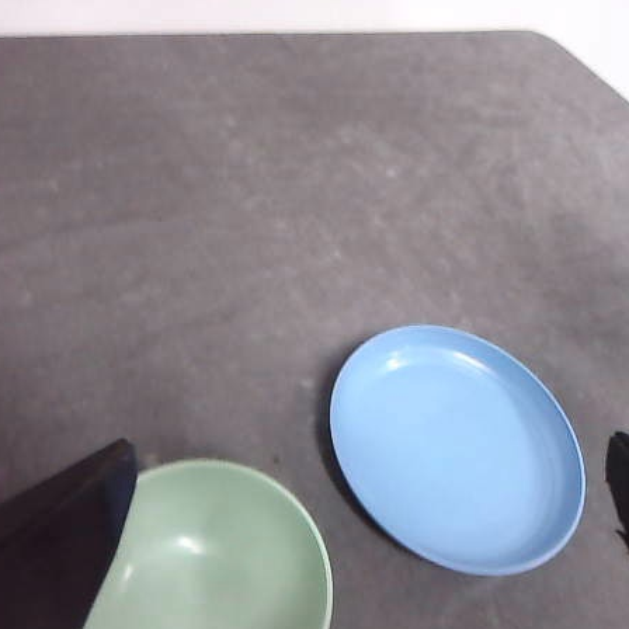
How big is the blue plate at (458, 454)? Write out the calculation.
Physical size ~ 20.0 cm
Opposite edges: (357, 349), (558, 550)
Apparent size = sqrt((558 - 357)**2 + (550 - 349)**2) = 284 px
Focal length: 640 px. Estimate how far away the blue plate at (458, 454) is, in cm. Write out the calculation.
Depth = focal length * physical size / apparent size = 640 * 20.0 / 284 = 45.1 cm
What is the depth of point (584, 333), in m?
0.632
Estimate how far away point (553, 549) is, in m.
0.433
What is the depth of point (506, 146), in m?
0.830
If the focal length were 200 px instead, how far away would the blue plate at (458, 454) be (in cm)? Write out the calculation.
Depth = focal length * physical size / apparent size = 200 * 20.0 / 284 = 14.1 cm
